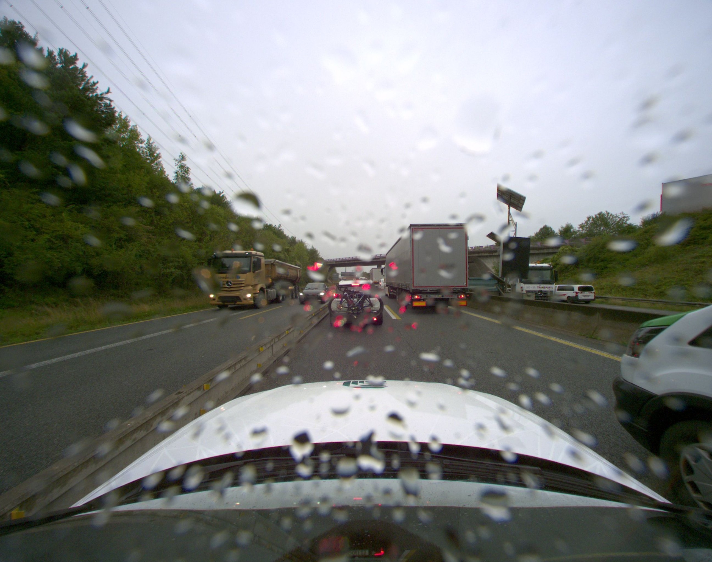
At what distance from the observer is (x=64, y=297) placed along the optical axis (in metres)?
11.3

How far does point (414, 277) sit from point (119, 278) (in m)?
15.5

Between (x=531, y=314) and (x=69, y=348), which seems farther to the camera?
(x=531, y=314)

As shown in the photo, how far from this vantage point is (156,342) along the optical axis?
22.3 ft

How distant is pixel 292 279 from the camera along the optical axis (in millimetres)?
23090

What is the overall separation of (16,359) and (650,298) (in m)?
35.6

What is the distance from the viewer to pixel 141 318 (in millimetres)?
11410

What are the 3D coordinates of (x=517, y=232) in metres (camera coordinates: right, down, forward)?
(8.06, -2.40, 13.72)

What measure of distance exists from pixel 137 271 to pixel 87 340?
12162 millimetres

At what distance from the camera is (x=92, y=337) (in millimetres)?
7608

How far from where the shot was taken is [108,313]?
10695 mm

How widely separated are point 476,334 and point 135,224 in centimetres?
1915

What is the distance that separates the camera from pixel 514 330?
7962mm

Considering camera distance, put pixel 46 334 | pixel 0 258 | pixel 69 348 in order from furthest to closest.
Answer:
pixel 0 258, pixel 46 334, pixel 69 348

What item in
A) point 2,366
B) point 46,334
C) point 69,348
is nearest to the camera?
point 2,366

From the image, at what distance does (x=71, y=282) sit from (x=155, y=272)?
4058mm

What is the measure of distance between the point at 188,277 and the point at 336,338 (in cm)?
1772

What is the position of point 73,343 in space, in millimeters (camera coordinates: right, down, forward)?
(-7258, 1604, 6723)

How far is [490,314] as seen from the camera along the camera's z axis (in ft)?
37.9

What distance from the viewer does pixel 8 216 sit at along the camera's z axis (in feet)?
34.3

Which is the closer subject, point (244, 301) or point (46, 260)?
point (46, 260)

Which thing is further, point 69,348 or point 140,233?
point 140,233

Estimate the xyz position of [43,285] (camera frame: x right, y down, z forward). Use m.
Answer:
(-13.43, 0.24, 11.26)
